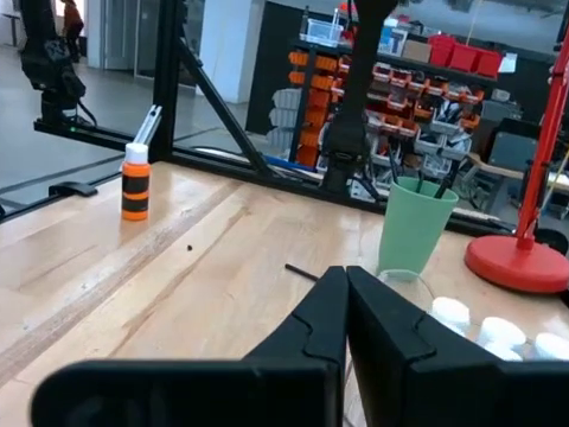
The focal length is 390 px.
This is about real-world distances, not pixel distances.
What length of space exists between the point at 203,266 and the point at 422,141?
197.7 cm

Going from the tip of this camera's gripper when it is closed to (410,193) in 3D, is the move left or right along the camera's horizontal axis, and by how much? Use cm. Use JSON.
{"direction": "right", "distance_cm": 13.7}

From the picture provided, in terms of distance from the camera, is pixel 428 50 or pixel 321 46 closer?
pixel 428 50

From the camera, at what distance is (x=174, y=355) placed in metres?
0.322

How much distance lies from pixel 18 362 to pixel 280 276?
0.854ft

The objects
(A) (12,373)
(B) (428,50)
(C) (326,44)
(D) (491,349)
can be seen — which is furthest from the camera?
(C) (326,44)

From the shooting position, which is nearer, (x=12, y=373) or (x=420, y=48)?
(x=12, y=373)

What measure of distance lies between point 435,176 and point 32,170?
266.4 centimetres

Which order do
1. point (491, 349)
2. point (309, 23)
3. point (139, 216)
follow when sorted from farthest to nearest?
point (309, 23)
point (139, 216)
point (491, 349)

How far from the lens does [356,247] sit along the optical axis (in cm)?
57.9

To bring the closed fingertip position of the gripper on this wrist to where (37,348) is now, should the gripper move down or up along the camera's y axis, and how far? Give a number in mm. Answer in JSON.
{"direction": "down", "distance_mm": 85}

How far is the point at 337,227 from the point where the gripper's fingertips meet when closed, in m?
0.538

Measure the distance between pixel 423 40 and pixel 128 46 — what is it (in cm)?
434.4

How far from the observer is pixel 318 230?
0.611m

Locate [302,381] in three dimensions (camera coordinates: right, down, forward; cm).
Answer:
(0.2, 1.5, 3.5)

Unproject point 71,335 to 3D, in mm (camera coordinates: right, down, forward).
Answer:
(-175, 100, 325)

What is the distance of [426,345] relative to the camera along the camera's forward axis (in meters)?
0.061

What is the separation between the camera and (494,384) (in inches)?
1.36

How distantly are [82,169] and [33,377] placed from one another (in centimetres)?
295.8

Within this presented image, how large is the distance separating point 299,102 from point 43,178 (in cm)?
176.8

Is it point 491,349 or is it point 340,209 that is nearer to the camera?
point 491,349

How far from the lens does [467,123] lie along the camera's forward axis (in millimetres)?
2068

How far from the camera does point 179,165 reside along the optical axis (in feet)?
2.606

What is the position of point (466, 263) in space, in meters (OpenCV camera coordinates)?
(0.285, 0.079, 0.585)

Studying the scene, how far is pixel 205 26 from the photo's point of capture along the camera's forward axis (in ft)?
15.958

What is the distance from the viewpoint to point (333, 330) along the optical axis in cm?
6.8

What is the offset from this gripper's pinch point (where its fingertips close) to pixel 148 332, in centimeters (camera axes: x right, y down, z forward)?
(-13.5, 8.5, 23.4)
